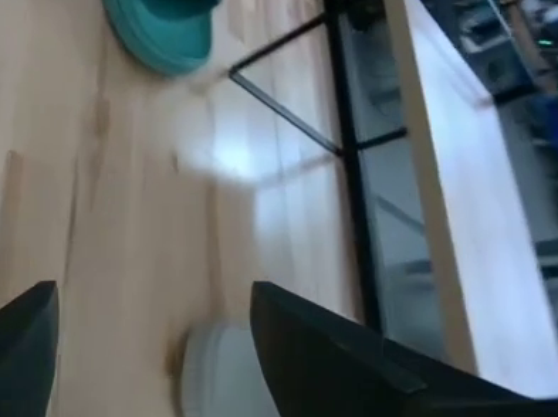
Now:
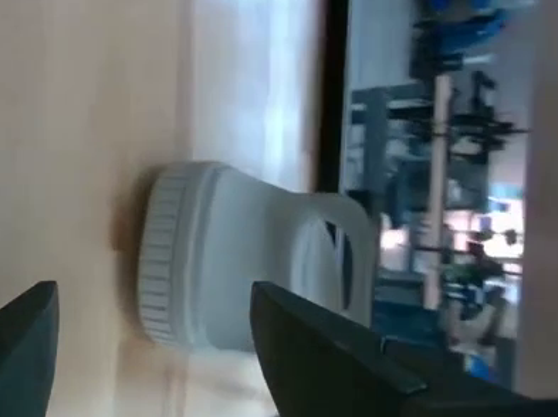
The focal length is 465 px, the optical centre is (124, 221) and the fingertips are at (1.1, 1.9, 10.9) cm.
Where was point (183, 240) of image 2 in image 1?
[204, 363]
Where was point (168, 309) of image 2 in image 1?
[199, 409]
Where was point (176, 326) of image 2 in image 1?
out of view
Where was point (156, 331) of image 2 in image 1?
out of view
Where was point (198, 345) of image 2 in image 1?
out of view
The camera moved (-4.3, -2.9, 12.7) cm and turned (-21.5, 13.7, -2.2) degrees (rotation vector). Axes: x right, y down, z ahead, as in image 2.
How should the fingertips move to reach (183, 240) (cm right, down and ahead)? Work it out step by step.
Match in image 1: (204, 363)
Lens distortion: small
Without the rotation = (204, 363) rotated by (21.5, -13.7, 2.2) degrees = (88, 184)
Parallax in x = 88 − 183 = -95 px
Pixels from centre = 88 − 124 = -36 px
Depth = (focal length × move right − pixels from centre × move ahead) / parallax = (465 × (-4.3) − (-36) × 12.7) / (-95) = (-1999.5 − (-457.2)) / (-95) = -1542.3 / (-95) = 16.2 cm
Right of the camera = (x − centre x) × depth / focal length = (183 − 124) × 16.2 / 465 = 2.1 cm
Down from the camera = (y − centre y) × depth / focal length = (240 − 221) × 16.2 / 465 = 0.7 cm
From the fingertips = (right, down, depth) − fingertips = (2.1, 0.7, 16.2) − (1.1, 1.9, 10.9) = (1.0, -1.2, 5.3) cm
Is that point where the fingertips would close? no
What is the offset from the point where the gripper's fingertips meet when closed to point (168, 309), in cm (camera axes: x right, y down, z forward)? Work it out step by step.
Match in image 1: (199, 409)
Lens distortion: small
Without the rotation = (199, 409) rotated by (21.5, -13.7, 2.2) degrees = (81, 224)
Parallax in x = 81 − 168 = -87 px
Pixels from centre = 81 − 124 = -43 px
Depth = (focal length × move right − pixels from centre × move ahead) / parallax = (465 × (-4.3) − (-43) × 12.7) / (-87) = (-1999.5 − (-546.1)) / (-87) = -1453.4 / (-87) = 16.7 cm
Right of the camera = (x − centre x) × depth / focal length = (168 − 124) × 16.7 / 465 = 1.6 cm
Down from the camera = (y − centre y) × depth / focal length = (309 − 221) × 16.7 / 465 = 3.2 cm
From the fingertips = (right, down, depth) − fingertips = (1.6, 3.2, 16.7) − (1.1, 1.9, 10.9) = (0.5, 1.3, 5.8) cm
Is that point where the fingertips would close? no
